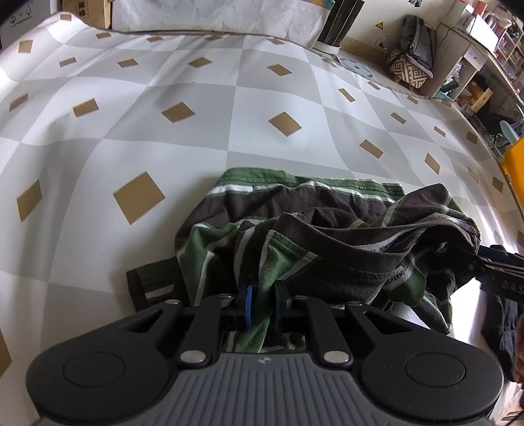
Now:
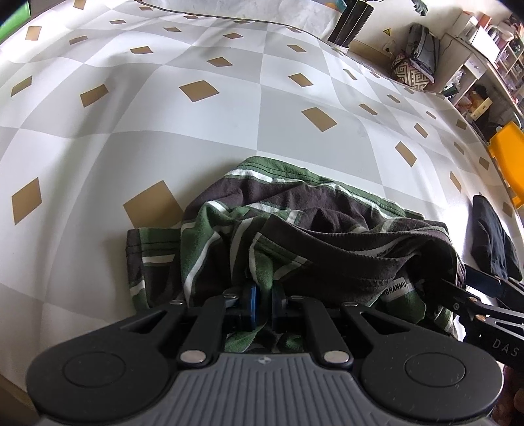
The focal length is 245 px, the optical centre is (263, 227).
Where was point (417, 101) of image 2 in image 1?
[423, 114]
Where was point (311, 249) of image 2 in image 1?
moved
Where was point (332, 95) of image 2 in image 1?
[326, 138]
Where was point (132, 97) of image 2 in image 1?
[63, 215]
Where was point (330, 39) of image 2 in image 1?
[319, 40]
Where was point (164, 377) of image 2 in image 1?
on the gripper
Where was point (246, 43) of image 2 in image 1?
[215, 73]
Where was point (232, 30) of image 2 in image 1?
[200, 54]
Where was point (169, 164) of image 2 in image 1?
hidden
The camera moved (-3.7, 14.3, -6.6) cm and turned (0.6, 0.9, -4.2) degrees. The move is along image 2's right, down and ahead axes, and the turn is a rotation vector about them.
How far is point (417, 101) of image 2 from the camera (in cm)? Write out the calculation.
In image 1: (423, 114)
Lens distortion: too large to triangulate
Depth by eye ≈ 68.4 cm
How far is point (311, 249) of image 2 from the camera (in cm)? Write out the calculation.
In image 1: it moved, so can't triangulate
Depth by eye ≈ 13.4 cm
